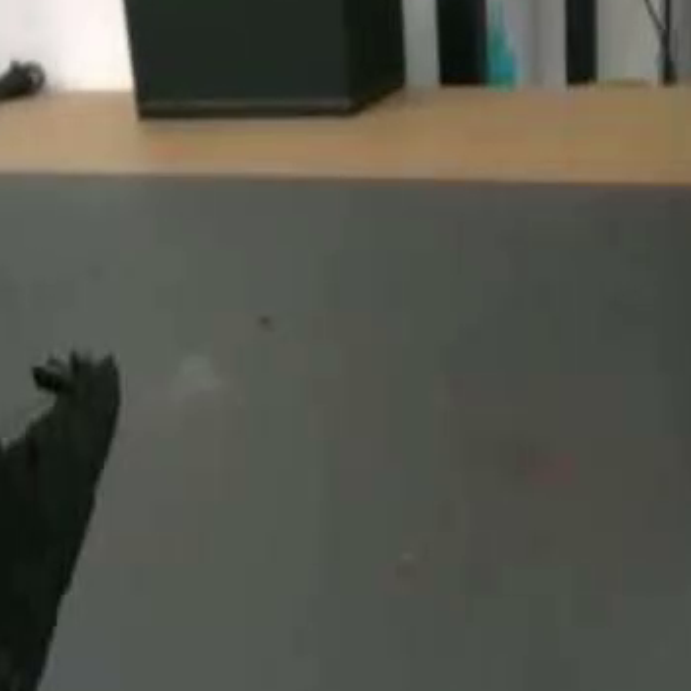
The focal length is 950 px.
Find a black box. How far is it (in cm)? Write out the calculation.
Location: (287, 30)
Endpoints: (130, 43), (402, 21)
Size in pixels = sqrt((402 - 130)**2 + (43 - 21)**2) = 273 px
Actual size ~ 23.0 cm
Depth = focal length * actual size / size in pixels = 950 * 23.0 / 273 = 80.0 cm
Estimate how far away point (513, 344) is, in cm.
39.1
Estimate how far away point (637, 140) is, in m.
0.638
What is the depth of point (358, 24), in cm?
75.9
